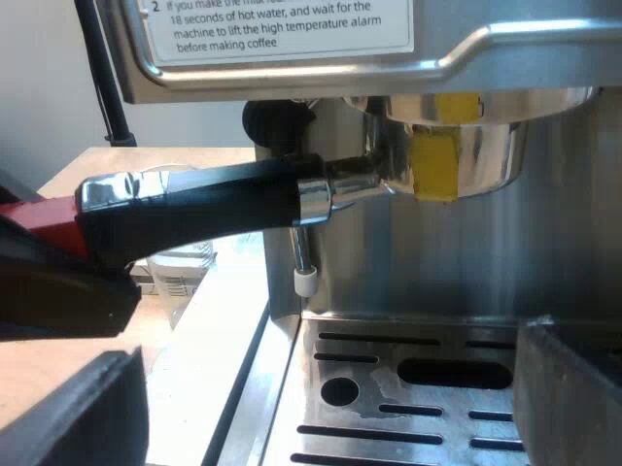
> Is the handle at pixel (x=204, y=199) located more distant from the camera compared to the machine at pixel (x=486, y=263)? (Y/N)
N.
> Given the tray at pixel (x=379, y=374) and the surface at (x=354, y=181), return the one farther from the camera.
The tray at pixel (x=379, y=374).
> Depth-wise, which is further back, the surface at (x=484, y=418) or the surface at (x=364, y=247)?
The surface at (x=364, y=247).
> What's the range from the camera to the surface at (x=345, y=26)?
Around 0.150 m.
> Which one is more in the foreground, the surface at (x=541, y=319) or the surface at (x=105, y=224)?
The surface at (x=105, y=224).
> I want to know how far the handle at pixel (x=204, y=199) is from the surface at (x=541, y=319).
Around 0.209 m.
